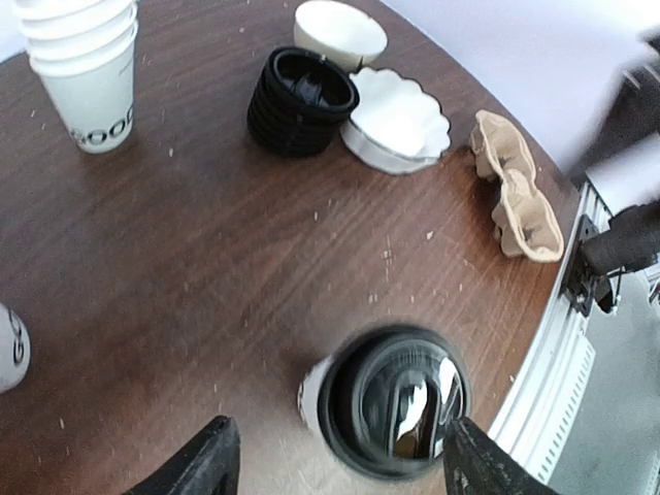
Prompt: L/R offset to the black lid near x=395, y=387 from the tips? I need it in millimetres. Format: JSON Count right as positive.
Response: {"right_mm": 25}

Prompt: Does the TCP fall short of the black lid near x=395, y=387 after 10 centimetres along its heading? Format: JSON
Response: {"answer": false}

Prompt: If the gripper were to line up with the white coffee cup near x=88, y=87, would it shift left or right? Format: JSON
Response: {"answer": "left"}

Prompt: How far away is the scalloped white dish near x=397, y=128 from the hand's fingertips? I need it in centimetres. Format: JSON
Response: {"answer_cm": 36.8}

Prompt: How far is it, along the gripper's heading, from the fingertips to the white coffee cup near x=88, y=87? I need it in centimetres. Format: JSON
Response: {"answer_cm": 15.6}

